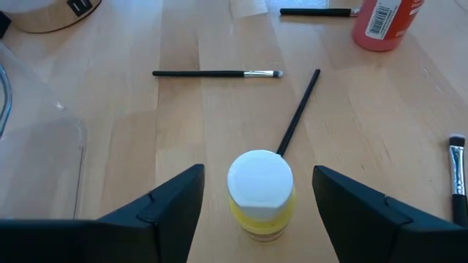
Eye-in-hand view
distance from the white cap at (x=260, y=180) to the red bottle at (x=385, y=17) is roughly 21.5 cm
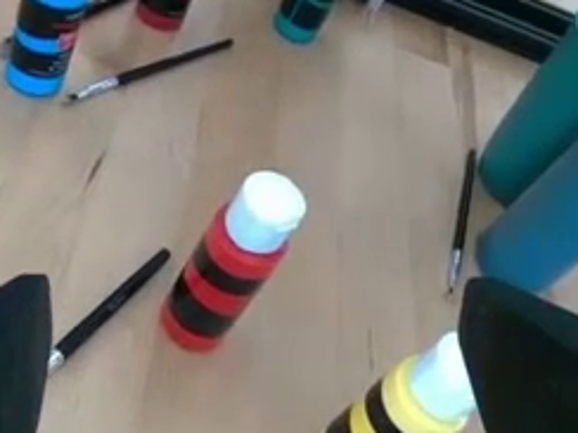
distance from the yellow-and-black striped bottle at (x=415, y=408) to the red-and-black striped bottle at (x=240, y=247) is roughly 9.1 cm
